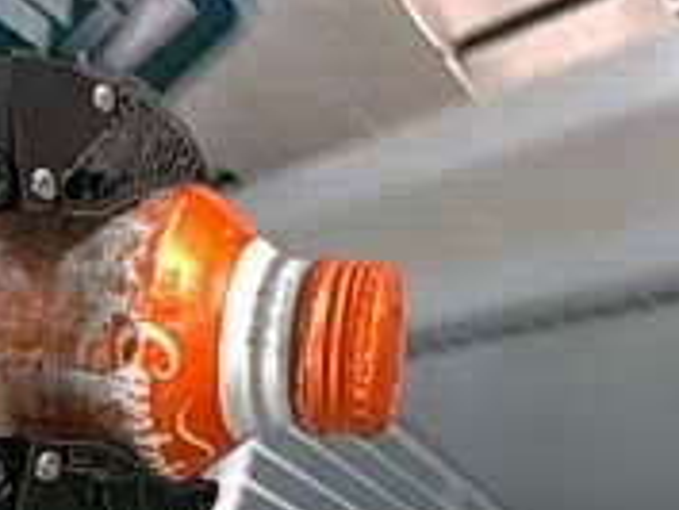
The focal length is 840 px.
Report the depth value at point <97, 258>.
16.1cm, roughly.
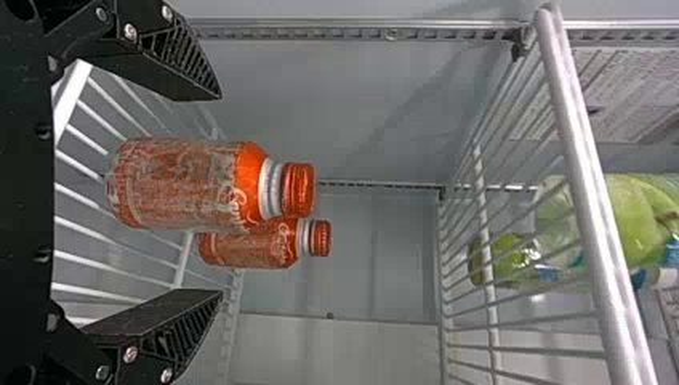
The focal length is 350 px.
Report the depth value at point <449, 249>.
48.1cm, roughly.
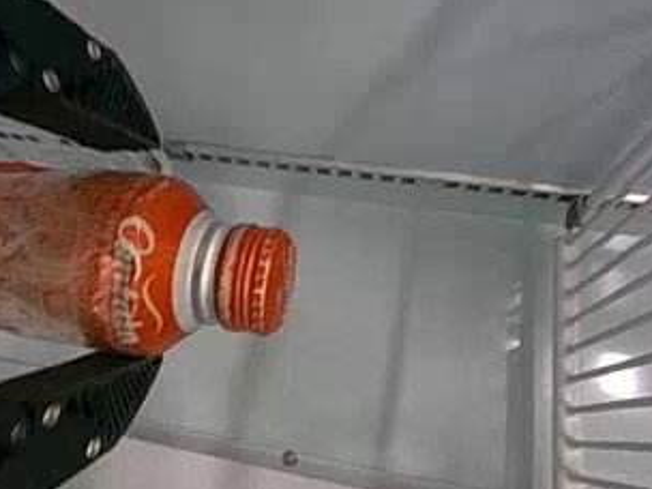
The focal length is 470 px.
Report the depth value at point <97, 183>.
14.7cm, roughly.
